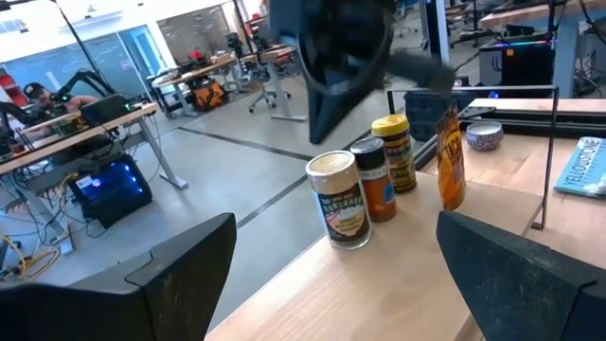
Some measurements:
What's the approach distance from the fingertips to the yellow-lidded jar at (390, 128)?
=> 31 cm
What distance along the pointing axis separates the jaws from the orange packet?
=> 25 cm
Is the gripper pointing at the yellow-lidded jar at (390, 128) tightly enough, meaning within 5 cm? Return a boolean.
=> false
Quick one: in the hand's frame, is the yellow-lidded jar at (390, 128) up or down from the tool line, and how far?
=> down 3 cm
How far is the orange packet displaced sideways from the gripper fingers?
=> right 16 cm
